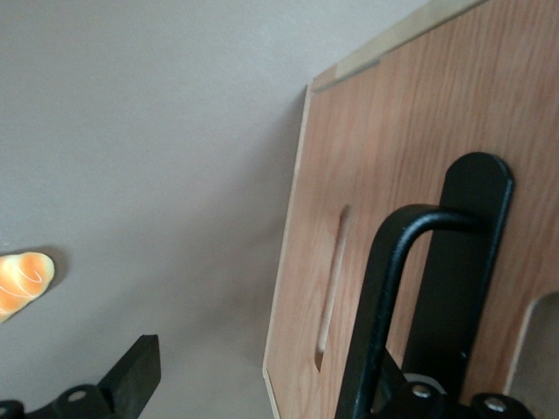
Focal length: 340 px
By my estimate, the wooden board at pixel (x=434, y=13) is 15 cm from the camera.
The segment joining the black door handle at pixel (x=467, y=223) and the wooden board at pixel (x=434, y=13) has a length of 10 cm.
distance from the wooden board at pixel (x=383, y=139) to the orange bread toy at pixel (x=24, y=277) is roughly 32 cm
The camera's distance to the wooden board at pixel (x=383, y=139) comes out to 18 cm.
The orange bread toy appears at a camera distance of 30 cm.
